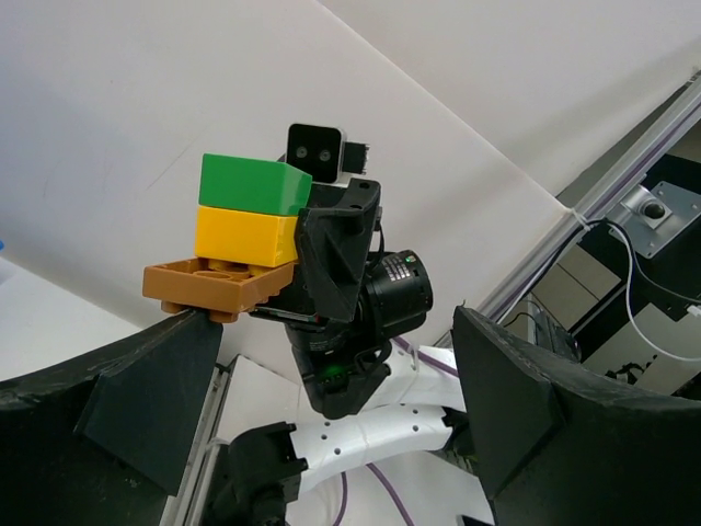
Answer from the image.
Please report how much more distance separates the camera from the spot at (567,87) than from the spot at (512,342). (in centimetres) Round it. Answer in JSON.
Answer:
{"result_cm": 50}
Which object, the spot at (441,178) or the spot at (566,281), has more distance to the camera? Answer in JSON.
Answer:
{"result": "spot at (566,281)"}
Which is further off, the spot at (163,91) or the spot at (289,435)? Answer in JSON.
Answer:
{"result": "spot at (163,91)"}
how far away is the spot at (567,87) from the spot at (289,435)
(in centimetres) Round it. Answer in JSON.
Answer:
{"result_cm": 59}
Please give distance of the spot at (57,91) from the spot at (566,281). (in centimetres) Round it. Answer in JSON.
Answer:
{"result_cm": 396}
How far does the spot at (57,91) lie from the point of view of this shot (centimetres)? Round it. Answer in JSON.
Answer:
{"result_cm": 57}
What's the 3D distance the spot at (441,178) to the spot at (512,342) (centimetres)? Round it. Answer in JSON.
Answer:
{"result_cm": 57}
